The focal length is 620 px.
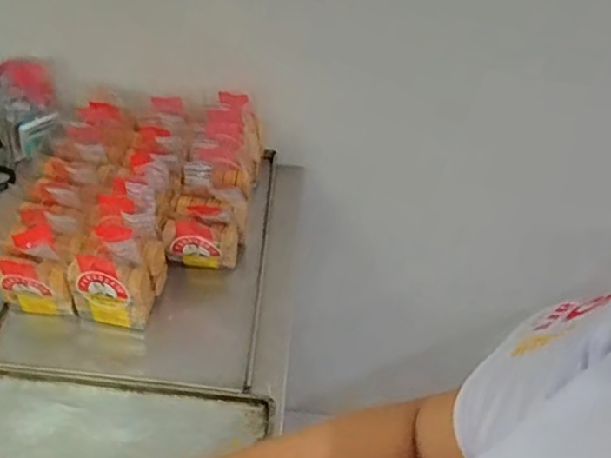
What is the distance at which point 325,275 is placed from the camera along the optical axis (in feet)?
3.881

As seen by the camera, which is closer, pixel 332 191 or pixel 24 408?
pixel 24 408

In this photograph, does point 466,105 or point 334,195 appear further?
point 334,195

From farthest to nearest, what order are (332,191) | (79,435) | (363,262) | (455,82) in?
(363,262) > (332,191) > (455,82) > (79,435)

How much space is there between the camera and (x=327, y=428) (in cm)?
40.8

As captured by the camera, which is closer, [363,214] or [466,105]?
[466,105]

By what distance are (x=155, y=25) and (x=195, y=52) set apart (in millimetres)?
67

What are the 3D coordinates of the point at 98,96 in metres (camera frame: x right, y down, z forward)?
(-0.297, -0.189, 0.855)

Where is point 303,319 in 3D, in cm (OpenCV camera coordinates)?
(-1.0, 19.0, 129.5)

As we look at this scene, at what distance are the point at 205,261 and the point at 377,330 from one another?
22.88 inches

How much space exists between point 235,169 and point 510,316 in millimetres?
640

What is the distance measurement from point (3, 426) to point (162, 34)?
21.94 inches

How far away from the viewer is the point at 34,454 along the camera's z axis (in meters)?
0.598

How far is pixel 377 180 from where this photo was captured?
93.6 cm

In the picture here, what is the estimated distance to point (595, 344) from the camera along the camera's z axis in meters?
0.255

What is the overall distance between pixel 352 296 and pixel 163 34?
609 mm

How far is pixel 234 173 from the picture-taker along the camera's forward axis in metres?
0.806

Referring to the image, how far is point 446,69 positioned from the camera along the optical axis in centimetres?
67.6

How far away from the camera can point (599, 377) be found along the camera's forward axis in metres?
0.244

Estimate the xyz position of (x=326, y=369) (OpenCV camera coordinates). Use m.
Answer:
(0.040, 0.314, 1.377)

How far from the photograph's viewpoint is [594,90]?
0.677m

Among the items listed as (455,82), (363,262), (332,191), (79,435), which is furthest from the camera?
(363,262)

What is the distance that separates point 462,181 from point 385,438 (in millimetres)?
568
